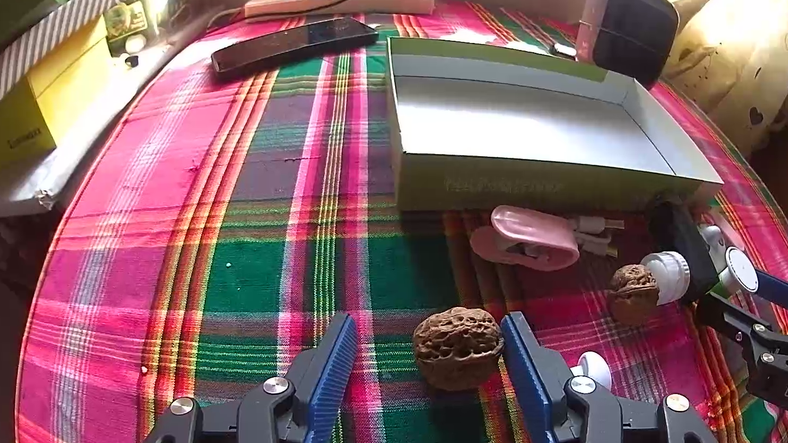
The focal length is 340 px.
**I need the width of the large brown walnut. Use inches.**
1

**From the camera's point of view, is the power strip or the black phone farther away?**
power strip

